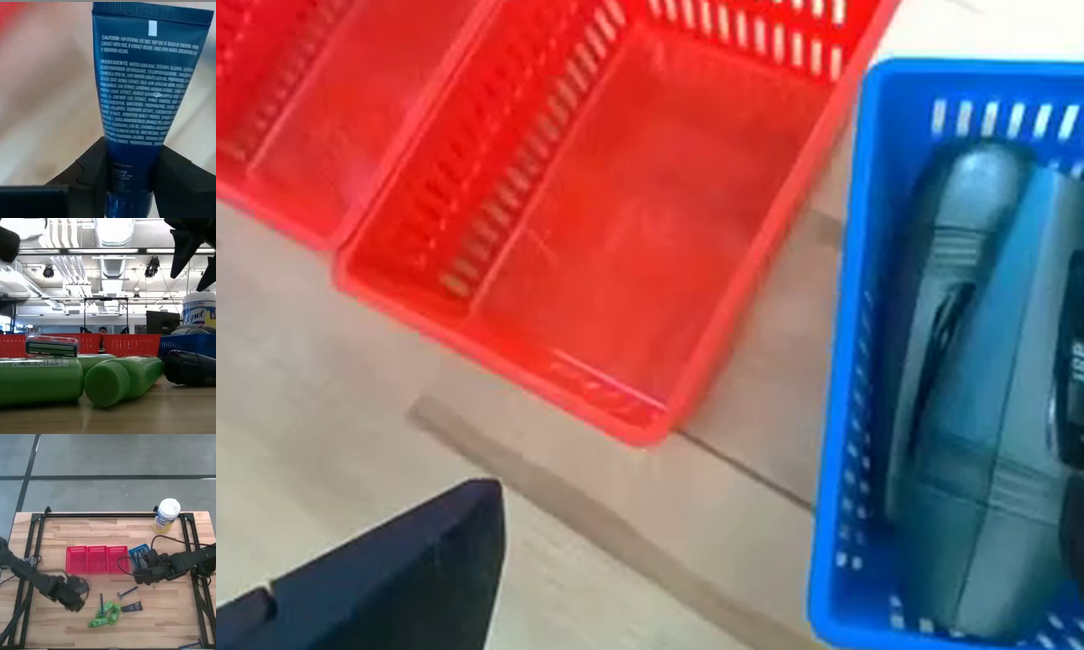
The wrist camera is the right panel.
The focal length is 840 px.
the blue basket at (1076, 373) offset left or right of the gripper: 7.0 cm right
the blue basket at (1076, 373) offset from fingertips along pointing direction: 8.3 cm
